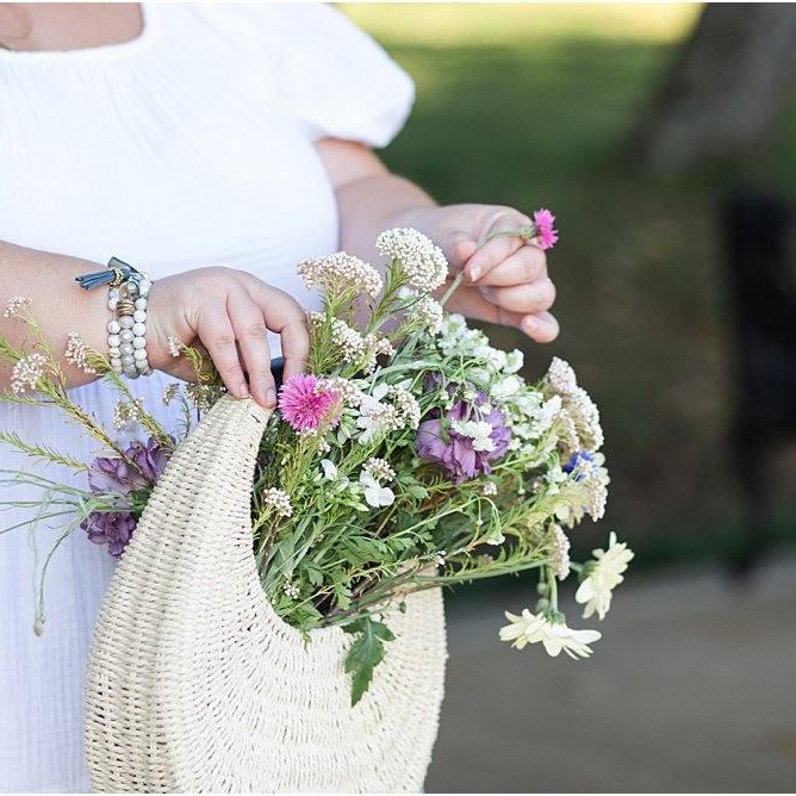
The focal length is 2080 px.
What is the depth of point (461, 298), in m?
1.515
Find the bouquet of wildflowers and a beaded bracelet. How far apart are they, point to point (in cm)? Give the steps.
Bouquet of wildflowers: pixel (341, 455), depth ≈ 130.9 cm
Beaded bracelet: pixel (124, 315), depth ≈ 128.0 cm
Gap across the image ≈ 15.9 cm
Depth gap = 130.9 - 128.0 = 2.9 cm
Total distance = √(gap across the image² + depth gap²) = √(15.9² + 2.9²) = 16.2 cm
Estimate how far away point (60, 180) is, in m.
1.436
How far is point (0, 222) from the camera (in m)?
1.409
